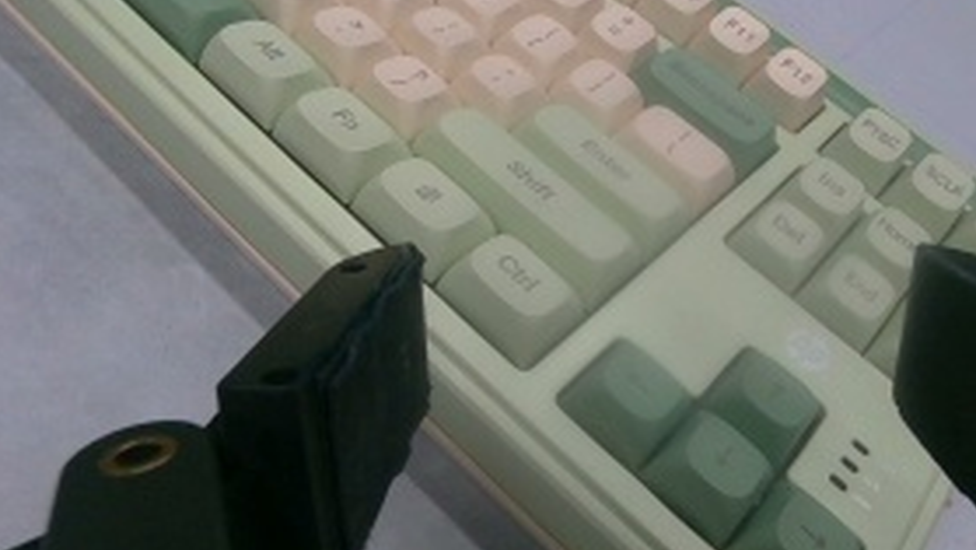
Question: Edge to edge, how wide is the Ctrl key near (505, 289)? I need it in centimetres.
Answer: About 2.2 centimetres across.

